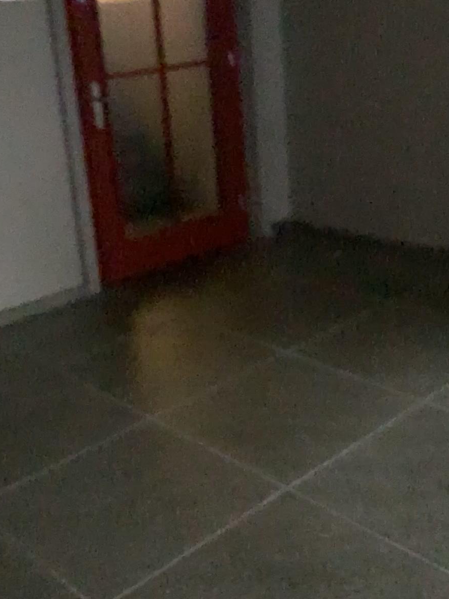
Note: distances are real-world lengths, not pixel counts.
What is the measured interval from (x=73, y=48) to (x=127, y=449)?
2156 millimetres

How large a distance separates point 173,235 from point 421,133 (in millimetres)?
1494

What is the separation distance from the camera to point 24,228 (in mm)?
4003

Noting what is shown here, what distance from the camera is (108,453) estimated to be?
2773mm

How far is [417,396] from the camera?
2996mm

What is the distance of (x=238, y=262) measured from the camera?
4587 mm

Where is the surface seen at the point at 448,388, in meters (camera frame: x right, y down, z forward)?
(0.82, 0.33, 3.04)

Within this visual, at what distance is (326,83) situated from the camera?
472 cm

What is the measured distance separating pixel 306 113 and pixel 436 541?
321 cm

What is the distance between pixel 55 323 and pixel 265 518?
1.86 m

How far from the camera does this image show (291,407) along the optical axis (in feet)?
9.80

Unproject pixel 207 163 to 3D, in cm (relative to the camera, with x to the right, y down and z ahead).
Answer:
(-10, -83, 495)

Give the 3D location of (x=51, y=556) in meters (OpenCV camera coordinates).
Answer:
(-0.47, 0.70, 2.29)

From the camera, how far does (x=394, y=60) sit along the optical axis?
4320 mm

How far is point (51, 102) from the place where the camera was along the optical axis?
3.97m

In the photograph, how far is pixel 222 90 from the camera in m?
4.75

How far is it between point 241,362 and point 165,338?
44cm
